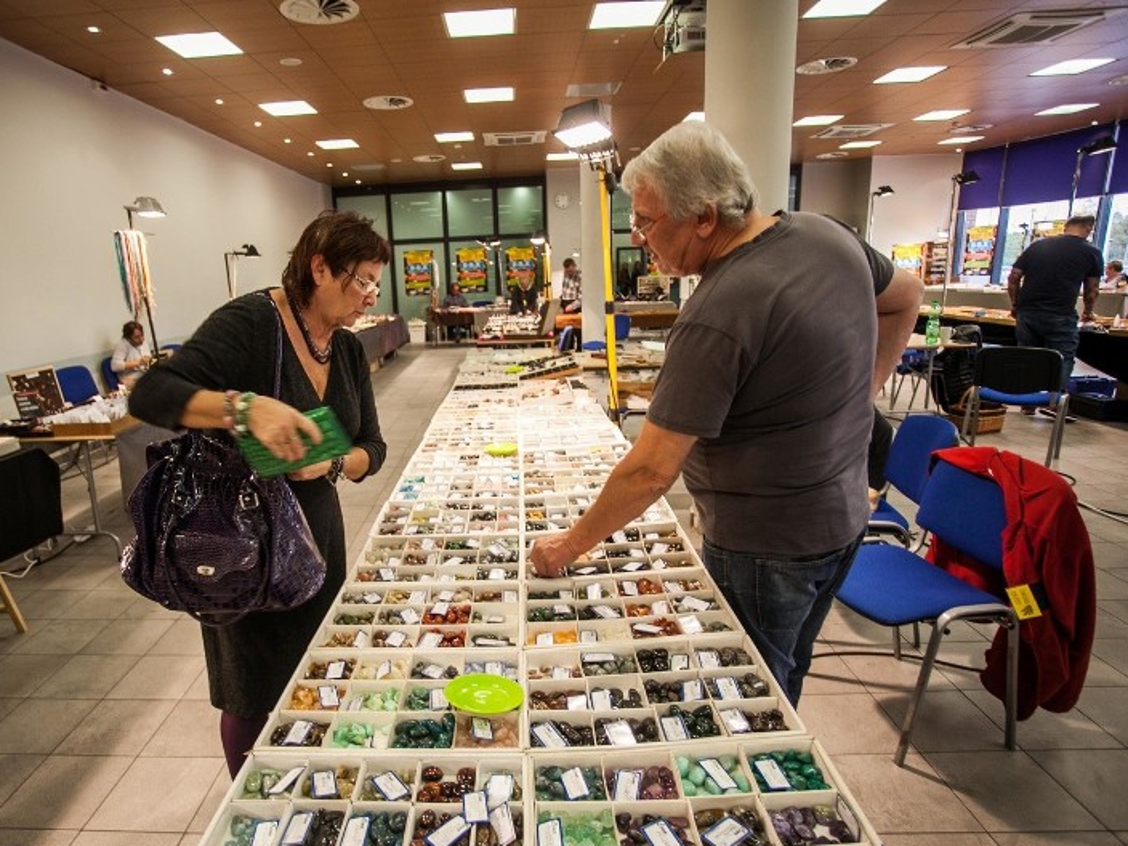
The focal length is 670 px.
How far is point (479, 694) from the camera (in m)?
1.523
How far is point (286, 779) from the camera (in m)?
1.328
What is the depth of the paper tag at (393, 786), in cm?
130.4
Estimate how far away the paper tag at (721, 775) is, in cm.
131.1
